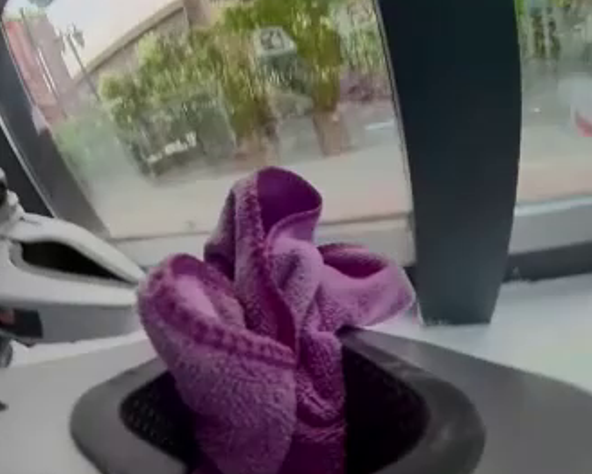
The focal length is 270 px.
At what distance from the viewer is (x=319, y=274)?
3.81 inches

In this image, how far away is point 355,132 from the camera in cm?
29.9

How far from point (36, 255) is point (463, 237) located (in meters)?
0.28

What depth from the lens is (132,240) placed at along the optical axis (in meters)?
0.51

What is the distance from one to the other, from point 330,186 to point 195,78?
0.23 m

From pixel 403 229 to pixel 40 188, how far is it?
34.82 inches

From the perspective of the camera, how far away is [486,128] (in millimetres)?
139

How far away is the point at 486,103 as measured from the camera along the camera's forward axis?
129 mm

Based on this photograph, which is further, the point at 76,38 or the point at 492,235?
the point at 76,38

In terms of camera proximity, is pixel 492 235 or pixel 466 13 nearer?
pixel 466 13

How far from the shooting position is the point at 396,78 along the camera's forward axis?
137 millimetres

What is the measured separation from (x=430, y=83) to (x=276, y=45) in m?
0.20

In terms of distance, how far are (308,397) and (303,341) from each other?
1.6 cm

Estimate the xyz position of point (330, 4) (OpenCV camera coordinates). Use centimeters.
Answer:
(3.8, -23.2, 21.3)

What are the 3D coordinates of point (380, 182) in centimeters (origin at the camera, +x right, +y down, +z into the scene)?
(10.7, -6.6, 33.1)

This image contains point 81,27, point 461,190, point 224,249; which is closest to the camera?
point 224,249

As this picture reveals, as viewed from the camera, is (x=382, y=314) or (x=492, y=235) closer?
(x=382, y=314)

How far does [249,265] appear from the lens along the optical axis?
0.270ft

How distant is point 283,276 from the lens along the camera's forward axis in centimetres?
8.8

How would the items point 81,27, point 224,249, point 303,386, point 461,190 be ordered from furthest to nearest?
point 81,27
point 461,190
point 224,249
point 303,386

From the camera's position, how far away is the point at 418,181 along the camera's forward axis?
17.5 centimetres

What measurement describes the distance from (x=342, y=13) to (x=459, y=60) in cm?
16.7

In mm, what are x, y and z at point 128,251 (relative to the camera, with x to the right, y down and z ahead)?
(-322, 37, 479)
